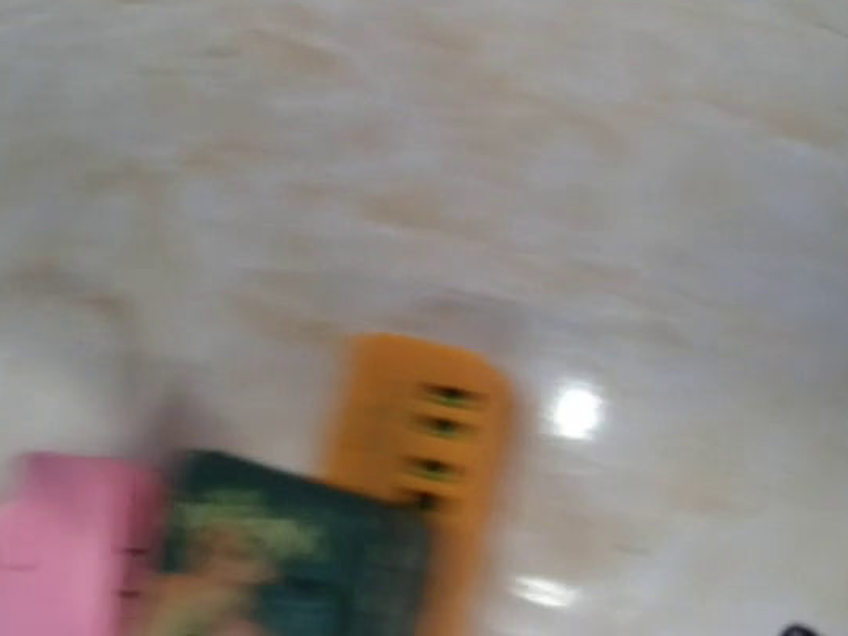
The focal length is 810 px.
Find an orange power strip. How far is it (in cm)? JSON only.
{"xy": [421, 429], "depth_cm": 23.2}
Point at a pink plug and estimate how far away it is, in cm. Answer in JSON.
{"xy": [67, 548], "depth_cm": 22.1}
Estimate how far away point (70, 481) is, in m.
0.229
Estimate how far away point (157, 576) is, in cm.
17.2
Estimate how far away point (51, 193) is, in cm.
34.2
